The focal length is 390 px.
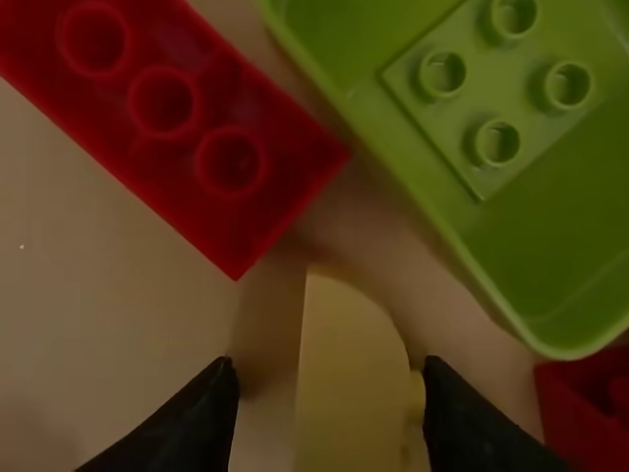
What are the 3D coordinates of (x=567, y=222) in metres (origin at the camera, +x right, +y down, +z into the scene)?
(0.043, -0.003, 0.067)

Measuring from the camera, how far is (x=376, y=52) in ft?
0.24

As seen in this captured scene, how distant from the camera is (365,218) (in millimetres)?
95

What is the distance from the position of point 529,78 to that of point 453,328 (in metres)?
0.06

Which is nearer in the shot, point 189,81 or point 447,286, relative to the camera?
point 189,81

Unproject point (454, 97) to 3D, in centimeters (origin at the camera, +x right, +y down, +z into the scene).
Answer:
(2.6, -2.8, 7.4)

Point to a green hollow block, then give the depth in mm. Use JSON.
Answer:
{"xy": [549, 227], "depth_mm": 69}

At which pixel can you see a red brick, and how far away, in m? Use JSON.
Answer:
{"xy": [197, 128], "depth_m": 0.074}

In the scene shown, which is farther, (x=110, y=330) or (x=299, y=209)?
(x=110, y=330)

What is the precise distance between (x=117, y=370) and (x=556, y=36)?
12.5 centimetres

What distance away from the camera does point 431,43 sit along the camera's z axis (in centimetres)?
7.4

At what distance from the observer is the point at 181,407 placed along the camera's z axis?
67 mm

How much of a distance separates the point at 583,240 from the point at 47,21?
4.06 inches

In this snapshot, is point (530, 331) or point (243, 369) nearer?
point (530, 331)

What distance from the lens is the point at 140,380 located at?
0.324 ft

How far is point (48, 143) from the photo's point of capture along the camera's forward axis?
0.09 metres

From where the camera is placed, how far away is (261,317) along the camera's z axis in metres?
0.10

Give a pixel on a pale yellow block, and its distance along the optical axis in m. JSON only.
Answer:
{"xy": [355, 383], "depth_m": 0.079}

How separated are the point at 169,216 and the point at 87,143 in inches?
0.78

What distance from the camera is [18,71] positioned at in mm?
70
